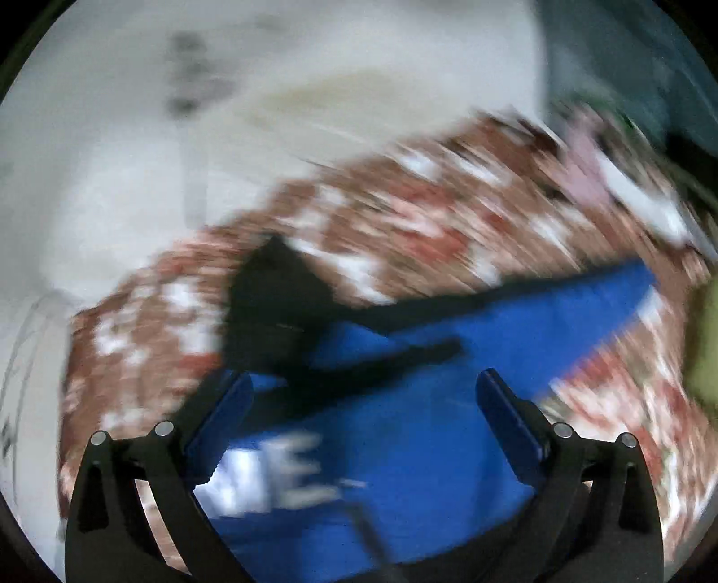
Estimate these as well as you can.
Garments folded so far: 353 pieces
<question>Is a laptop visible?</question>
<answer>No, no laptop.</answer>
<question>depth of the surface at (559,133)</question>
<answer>659 mm.</answer>
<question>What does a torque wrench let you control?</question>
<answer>It lets you control how tightly a bolt or nut is turned.</answer>
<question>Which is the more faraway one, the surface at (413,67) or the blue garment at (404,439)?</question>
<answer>The surface at (413,67).</answer>
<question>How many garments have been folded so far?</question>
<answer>So far, 353 pieces have been folded.</answer>
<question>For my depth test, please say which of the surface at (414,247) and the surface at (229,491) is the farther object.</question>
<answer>The surface at (414,247).</answer>
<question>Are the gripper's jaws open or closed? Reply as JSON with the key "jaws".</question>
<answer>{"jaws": "open"}</answer>
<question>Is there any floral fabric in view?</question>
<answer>Yes, there is fabric with a floral pattern.</answer>
